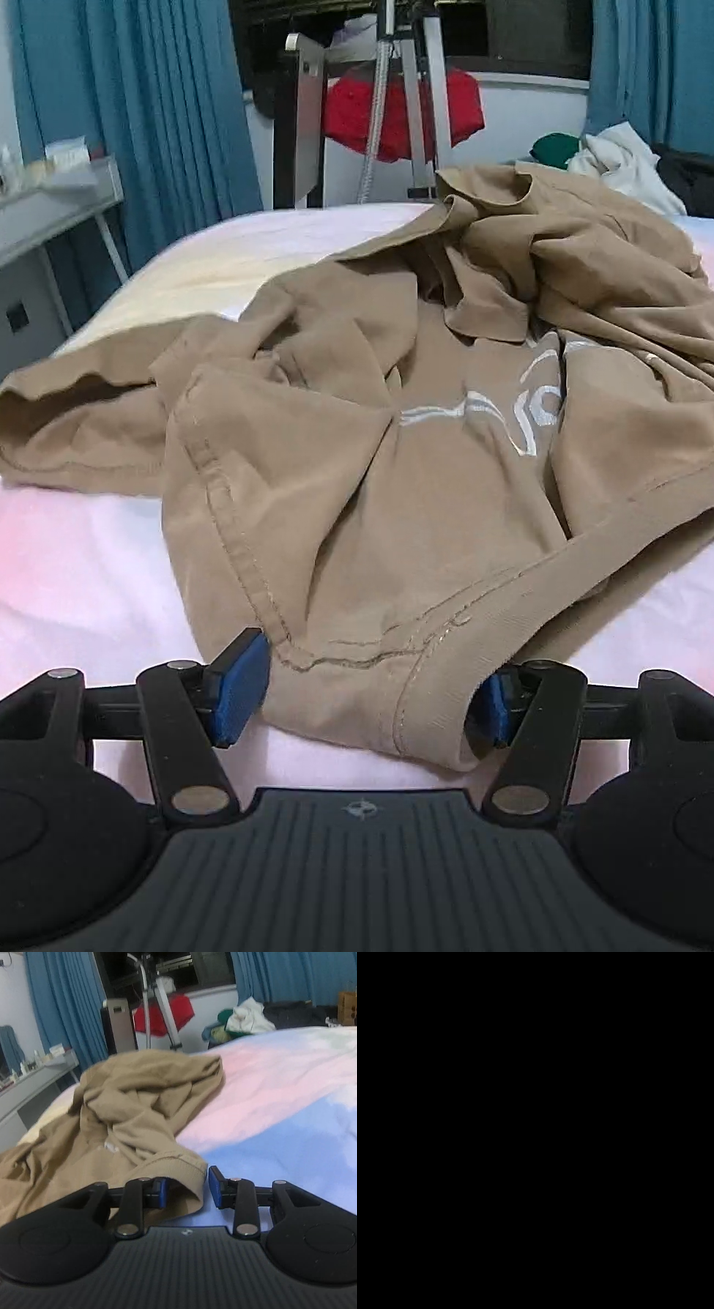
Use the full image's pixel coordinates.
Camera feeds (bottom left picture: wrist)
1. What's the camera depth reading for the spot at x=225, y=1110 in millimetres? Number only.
300
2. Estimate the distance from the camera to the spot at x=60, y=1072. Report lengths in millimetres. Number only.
1418
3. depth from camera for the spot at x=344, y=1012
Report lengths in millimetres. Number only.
920
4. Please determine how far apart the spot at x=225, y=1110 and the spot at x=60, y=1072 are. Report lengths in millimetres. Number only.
1585
